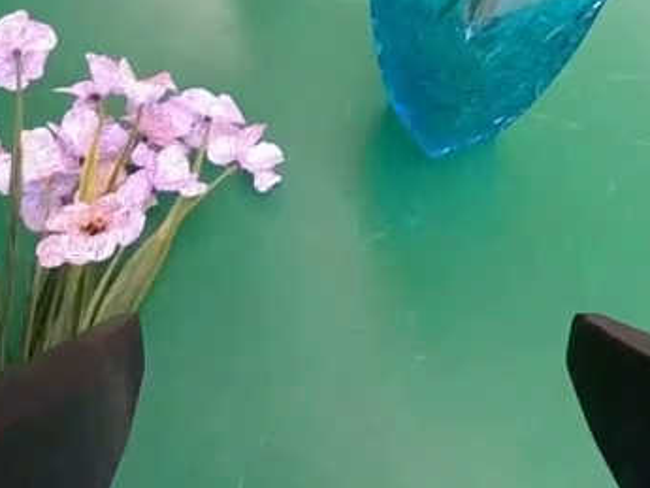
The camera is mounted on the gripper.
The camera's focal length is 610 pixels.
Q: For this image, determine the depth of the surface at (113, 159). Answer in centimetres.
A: 27.1 centimeters
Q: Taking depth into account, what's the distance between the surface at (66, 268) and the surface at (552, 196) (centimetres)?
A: 21.8 centimeters
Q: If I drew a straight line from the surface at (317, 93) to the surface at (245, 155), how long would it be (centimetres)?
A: 6.3 centimeters
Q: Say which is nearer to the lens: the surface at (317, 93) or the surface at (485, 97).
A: The surface at (485, 97)
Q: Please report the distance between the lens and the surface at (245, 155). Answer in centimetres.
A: 27.9 centimeters
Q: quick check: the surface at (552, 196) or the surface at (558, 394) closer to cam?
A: The surface at (558, 394)
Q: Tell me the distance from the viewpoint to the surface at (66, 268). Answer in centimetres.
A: 24.6 centimeters
